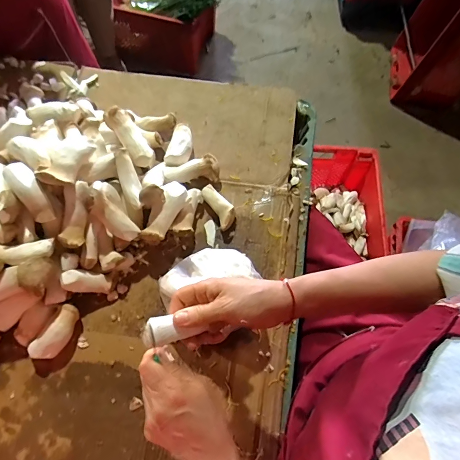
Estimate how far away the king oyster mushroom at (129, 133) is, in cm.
59.7
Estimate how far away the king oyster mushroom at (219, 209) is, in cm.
62.8
